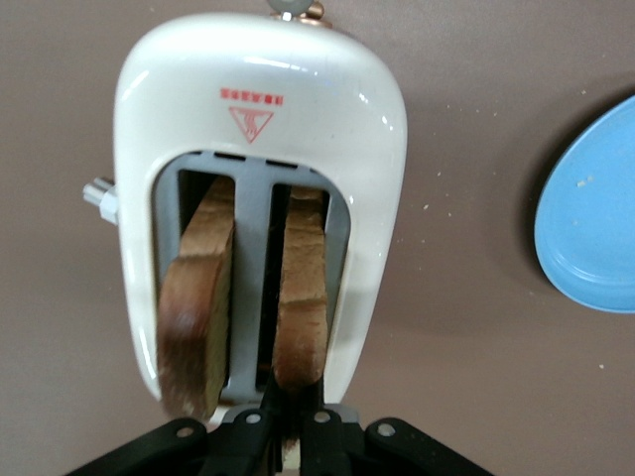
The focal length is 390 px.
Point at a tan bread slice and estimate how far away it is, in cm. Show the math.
Location: (301, 331)
Endpoints: (280, 288), (325, 292)
Size in the image = √((325 - 280)² + (292 - 288)²) = 45 px
Real size ≈ 1.7 cm
Distance = focal length × real size / size in the image = 390 × 1.7 / 45 = 14.7 cm
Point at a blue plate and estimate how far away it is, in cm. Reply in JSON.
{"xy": [585, 217], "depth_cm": 31.8}
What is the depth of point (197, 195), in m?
0.184
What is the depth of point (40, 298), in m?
0.397
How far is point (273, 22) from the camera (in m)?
0.143
